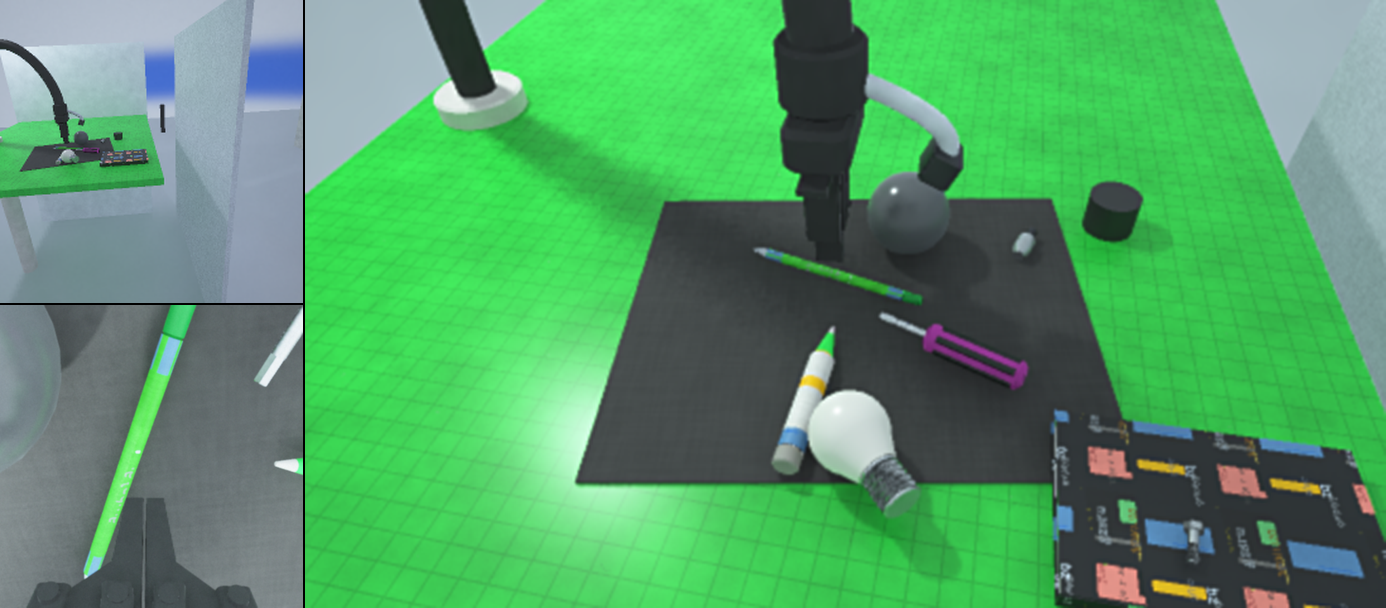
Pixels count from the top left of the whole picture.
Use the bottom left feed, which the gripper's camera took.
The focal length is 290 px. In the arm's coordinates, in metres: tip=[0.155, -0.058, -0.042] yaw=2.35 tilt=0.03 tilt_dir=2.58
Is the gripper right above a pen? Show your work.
Pen: at (143, 420)
Going straight down, the gripper lands at: (143, 472)
Error right in the image ≈ 0.000 m
Error up in the image ≈ 0.028 m
Image right, in the arm's axes = (cos(yaw), sin(yaw)) = (cos(2.35), sin(2.35)) = (-0.703, 0.711)
Image up, in the arm's axes = (-sin(yaw), cos(yaw)) = (-0.711, -0.703)
Move = error right × image right + error up × image up = 0.000 × (-0.703, 0.711) + 0.028 × (-0.711, -0.703) = (-0.020, -0.020) m
New position = tip + move = (0.155, -0.058) + (-0.020, -0.020) = (0.135, -0.078) m
Length of the move = √((-0.020)² + (-0.020)²) = 0.028 m
Lined up (within 0.02 m)? 0.028 ≥ 0.02, so no
